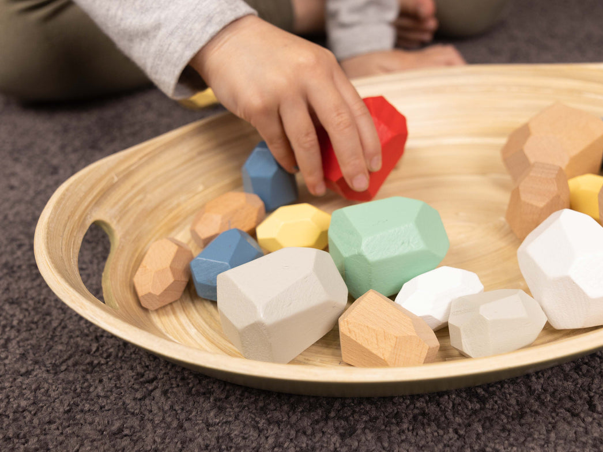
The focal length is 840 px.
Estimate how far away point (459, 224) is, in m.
0.53
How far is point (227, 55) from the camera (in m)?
0.50
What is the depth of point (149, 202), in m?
0.51
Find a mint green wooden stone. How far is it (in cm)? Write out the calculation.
Position in the image: (386, 243)
Edge pixels: (331, 255), (446, 230)
Size in the image = sqrt((446 - 331)^2 + (255 - 230)^2) = 118 px
Actual size: about 6.3 cm
Depth = focal length * actual size / size in the image = 840 * 6.3 / 118 = 44.8 cm
